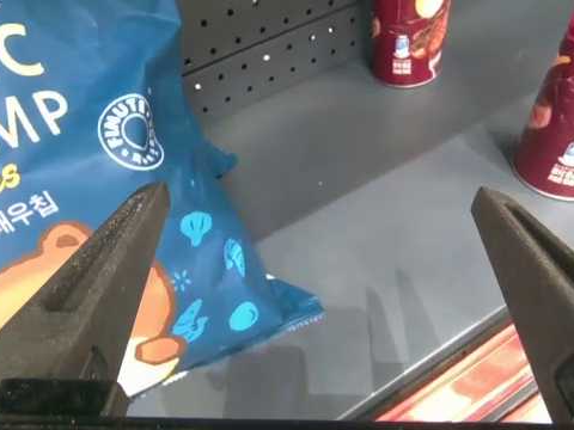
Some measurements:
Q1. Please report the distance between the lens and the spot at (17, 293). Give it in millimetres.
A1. 159 mm

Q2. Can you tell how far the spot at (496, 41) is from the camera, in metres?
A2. 0.410 m

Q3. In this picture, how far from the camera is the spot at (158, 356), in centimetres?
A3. 19.3 cm

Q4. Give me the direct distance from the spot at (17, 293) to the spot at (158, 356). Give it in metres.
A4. 0.069 m

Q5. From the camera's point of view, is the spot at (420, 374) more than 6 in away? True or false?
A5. true

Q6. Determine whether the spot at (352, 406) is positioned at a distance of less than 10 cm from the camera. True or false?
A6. false

